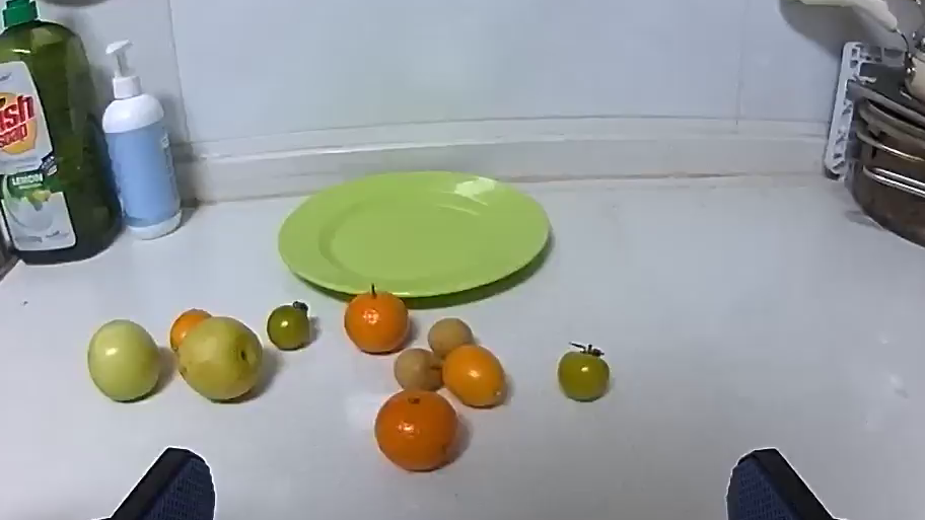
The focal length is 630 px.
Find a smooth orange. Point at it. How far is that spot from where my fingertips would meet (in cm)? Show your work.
Where the fingertips would meet: pixel (476, 438), depth ≈ 12.9 cm
Smooth orange: pixel (374, 317), depth ≈ 38.1 cm
Ahead = object depth - fingertip depth = 38.1 - 12.9 = 25.2 cm
Right of the fingertips ≈ -6.0 cm
Down from the fingertips ≈ -0.5 cm
Total distance = √(ahead² + right² + down²) = √(25.2² + (-6.0)² + (-0.5)²) = 25.9 cm
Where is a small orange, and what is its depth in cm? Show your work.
Location: (414, 427)
Opposite edges: (375, 431), (455, 431)
Size in the image = 455 - 375 = 80 px
Real size ≈ 4.0 cm
Distance from the camera = focal length × real size / size in the image = 630 × 4.0 / 80 = 31.5 cm
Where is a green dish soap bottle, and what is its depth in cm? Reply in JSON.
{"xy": [31, 74], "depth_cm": 41.8}
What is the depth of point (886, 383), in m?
0.349
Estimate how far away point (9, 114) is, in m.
0.425
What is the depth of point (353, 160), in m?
0.611
